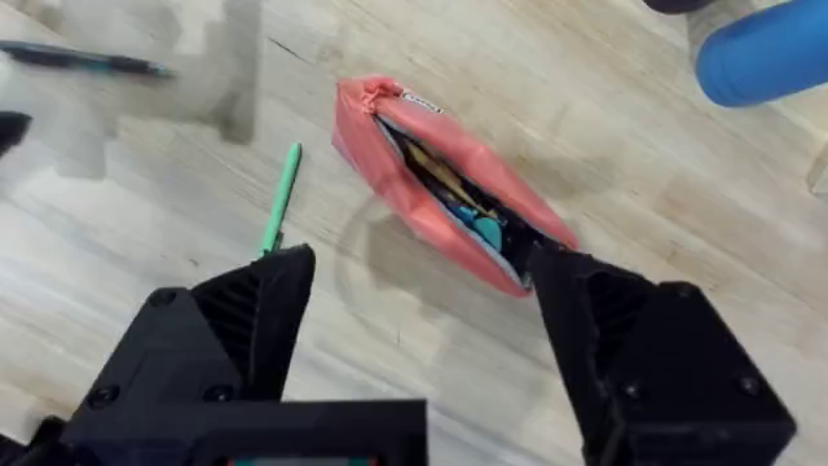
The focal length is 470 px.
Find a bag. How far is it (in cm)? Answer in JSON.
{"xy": [441, 179], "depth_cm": 40.4}
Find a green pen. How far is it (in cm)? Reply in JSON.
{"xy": [274, 224], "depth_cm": 42.9}
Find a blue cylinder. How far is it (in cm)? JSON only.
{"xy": [763, 57], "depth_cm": 36.1}
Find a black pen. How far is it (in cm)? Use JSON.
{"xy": [35, 53], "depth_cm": 41.1}
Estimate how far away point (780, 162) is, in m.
0.443
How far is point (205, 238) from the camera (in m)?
0.436
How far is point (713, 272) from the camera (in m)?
0.453
